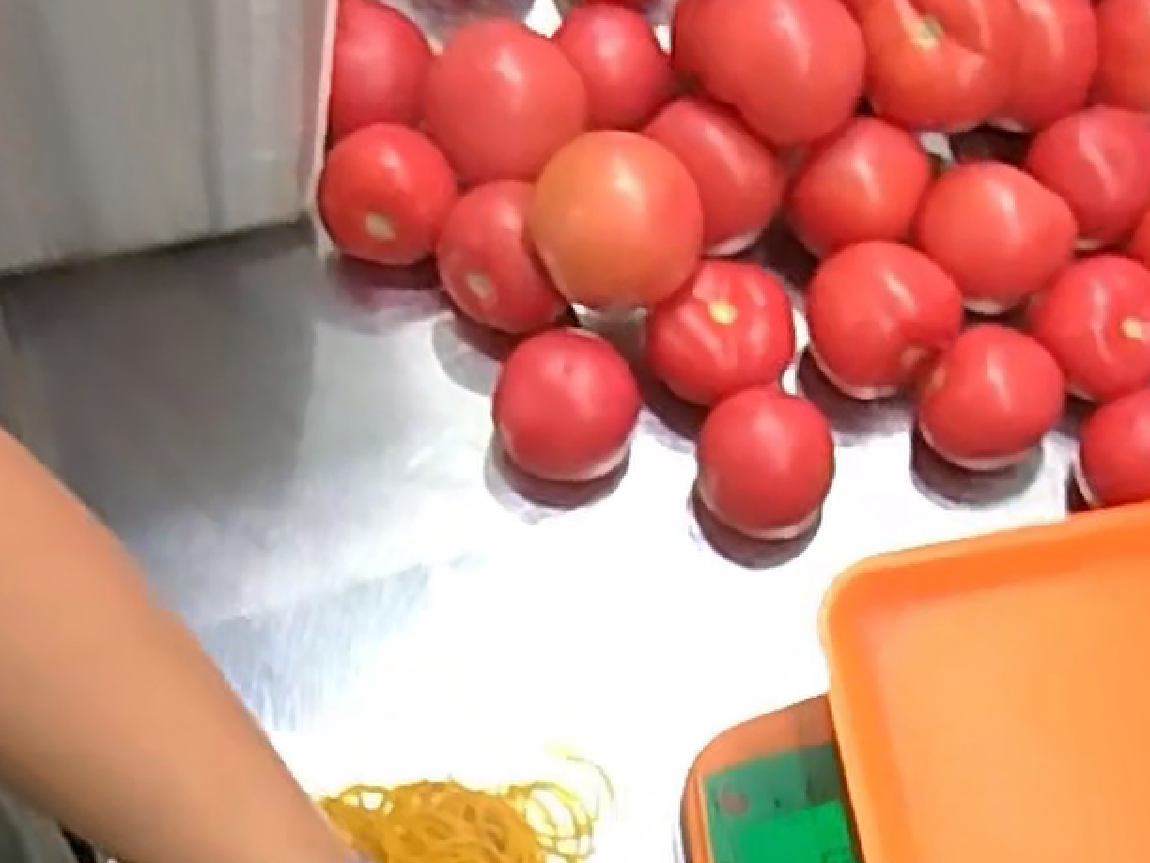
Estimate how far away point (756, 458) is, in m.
0.580
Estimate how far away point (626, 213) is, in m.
0.558
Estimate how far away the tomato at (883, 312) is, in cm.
62.5
